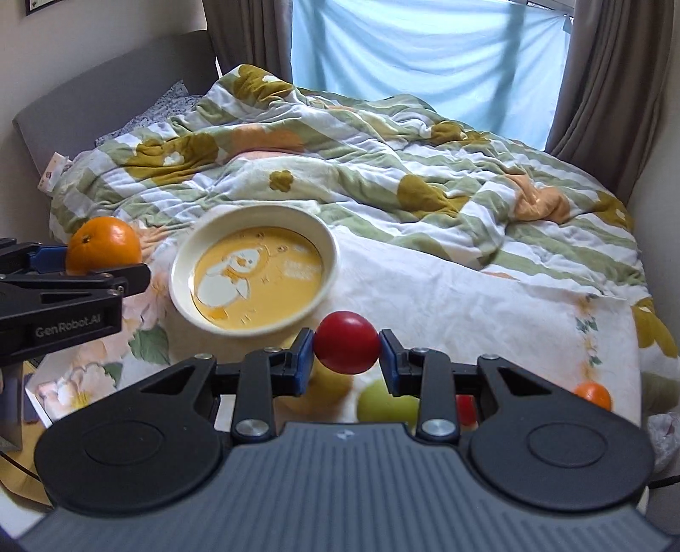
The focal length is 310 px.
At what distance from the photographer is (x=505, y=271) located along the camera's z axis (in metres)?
0.591

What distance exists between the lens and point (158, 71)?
1.046m

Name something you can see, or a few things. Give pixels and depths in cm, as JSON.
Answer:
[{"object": "green apple", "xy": [382, 406], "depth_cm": 21.9}, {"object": "small orange", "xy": [592, 392], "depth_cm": 21.2}, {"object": "yellowish pear", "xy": [327, 382], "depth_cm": 22.5}, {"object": "white cloth", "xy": [467, 297], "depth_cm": 34.1}, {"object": "small red tomato", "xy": [346, 342], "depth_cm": 12.5}]

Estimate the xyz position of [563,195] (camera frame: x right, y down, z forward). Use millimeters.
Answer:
(634, -186, 738)

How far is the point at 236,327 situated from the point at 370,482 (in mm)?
288

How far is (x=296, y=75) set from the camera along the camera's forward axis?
1408mm

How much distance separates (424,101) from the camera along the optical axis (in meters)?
1.181

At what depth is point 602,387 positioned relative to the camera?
0.211 meters

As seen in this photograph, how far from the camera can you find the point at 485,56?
105.2cm

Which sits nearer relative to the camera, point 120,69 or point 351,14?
point 120,69

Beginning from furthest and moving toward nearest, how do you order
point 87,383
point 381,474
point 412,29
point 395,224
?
1. point 412,29
2. point 395,224
3. point 87,383
4. point 381,474

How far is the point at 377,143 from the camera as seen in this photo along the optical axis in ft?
2.895

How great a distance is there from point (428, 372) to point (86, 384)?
0.370 meters

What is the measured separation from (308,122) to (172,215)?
468mm

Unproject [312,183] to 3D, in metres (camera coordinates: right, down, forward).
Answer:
(-0.075, -0.190, 0.762)

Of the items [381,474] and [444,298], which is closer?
[381,474]

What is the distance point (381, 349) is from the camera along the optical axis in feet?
0.425

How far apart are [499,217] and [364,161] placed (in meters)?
0.385
